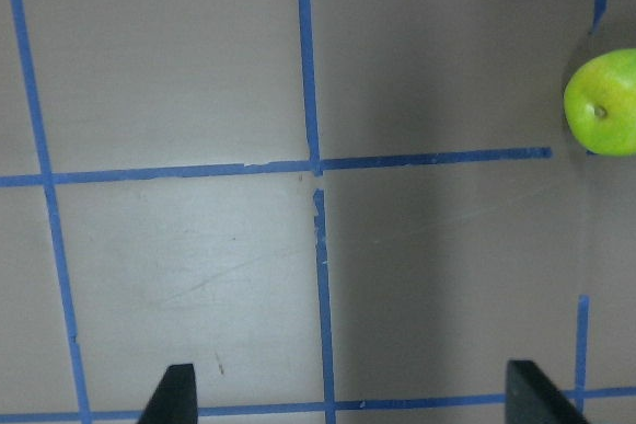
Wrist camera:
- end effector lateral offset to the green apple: Right 21.4 cm.
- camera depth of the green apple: 38.3 cm.
